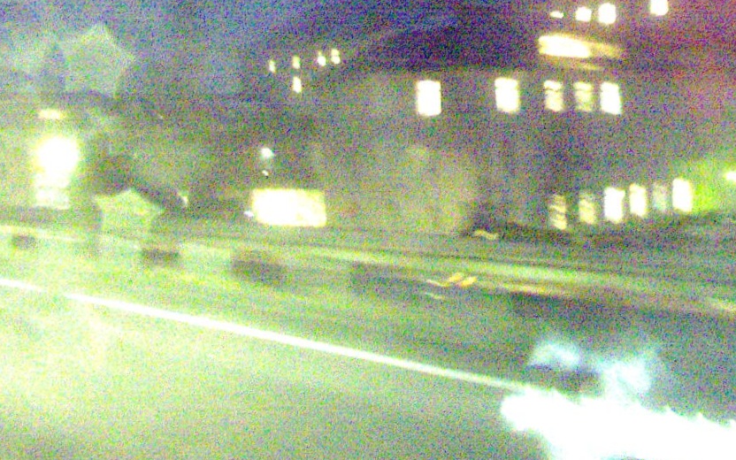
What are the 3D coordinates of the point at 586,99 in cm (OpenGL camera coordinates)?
(1408, 807, -5510)

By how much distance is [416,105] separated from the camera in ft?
165

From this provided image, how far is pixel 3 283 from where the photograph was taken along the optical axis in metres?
11.7

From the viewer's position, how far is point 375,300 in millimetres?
23034

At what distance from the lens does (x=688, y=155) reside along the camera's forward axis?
63.5 m

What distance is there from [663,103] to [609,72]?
7.48 meters

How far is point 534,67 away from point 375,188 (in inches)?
467

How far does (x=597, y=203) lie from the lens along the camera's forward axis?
55.8 meters

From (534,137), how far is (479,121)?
5.12 metres

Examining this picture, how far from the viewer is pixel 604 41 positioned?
56.4 metres

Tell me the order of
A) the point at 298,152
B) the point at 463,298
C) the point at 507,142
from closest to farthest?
the point at 463,298, the point at 507,142, the point at 298,152

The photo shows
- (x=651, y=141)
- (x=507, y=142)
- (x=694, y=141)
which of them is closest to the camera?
(x=507, y=142)

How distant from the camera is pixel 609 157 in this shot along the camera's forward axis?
56.8m

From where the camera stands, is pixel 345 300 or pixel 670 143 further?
pixel 670 143

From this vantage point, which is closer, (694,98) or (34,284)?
(34,284)

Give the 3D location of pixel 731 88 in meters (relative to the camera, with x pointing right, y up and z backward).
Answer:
(29.33, 10.91, -68.21)

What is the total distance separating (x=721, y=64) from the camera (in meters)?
69.0

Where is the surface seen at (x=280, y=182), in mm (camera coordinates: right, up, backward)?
(-6368, 3496, -66837)

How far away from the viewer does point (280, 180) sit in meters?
66.7

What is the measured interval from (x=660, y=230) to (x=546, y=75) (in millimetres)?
12547

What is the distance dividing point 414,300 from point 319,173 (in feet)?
117

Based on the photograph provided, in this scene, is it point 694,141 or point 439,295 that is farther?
point 694,141

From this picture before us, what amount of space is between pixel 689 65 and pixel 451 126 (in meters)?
27.2
